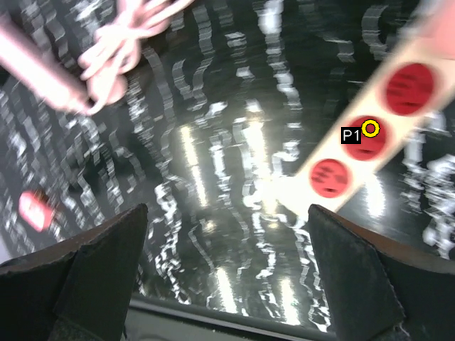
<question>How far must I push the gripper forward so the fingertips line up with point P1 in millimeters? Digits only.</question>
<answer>85</answer>
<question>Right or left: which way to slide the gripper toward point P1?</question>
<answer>right</answer>
